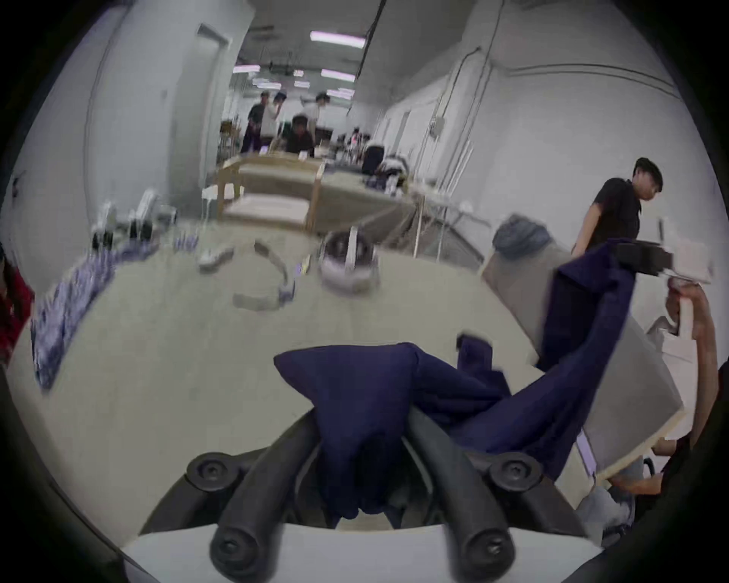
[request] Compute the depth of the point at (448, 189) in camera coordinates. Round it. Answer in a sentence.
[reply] Judging by eye, the point at (448, 189) is 327 centimetres from the camera.
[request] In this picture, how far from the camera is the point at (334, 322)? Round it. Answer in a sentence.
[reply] From the lens, the point at (334, 322) is about 53 centimetres away.
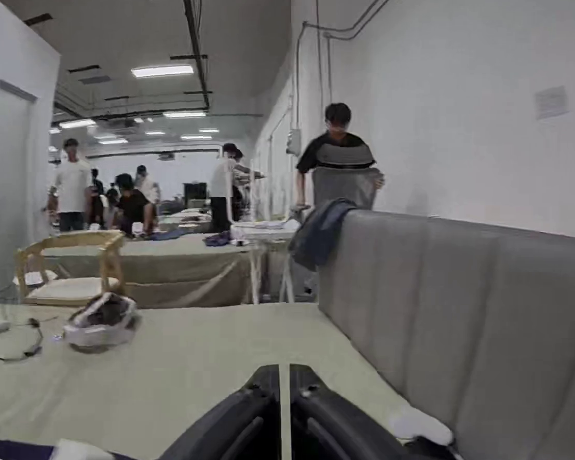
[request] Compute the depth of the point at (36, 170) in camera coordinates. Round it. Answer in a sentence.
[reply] Judging by eye, the point at (36, 170) is 283 centimetres from the camera.
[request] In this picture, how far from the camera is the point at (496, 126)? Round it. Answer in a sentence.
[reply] From the lens, the point at (496, 126) is about 154 centimetres away.
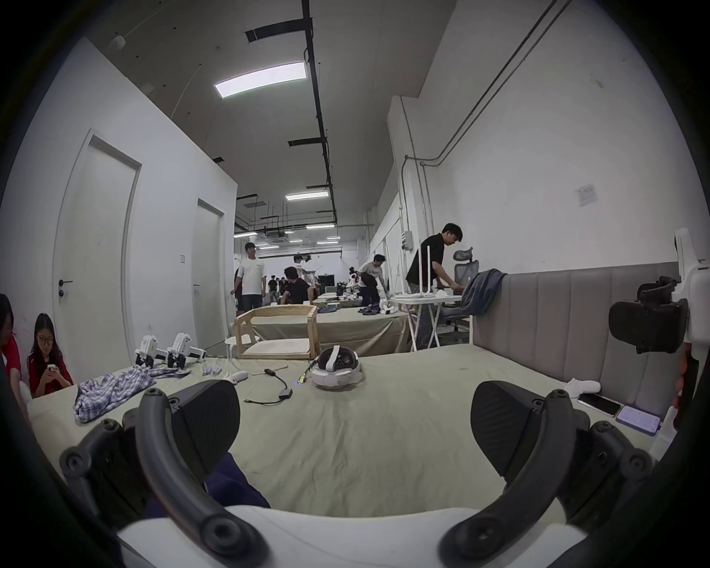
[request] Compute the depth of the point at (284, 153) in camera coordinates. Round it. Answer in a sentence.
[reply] Judging by eye, the point at (284, 153) is 526 centimetres from the camera.
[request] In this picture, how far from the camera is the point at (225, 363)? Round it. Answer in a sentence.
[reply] From the lens, the point at (225, 363) is about 94 centimetres away.
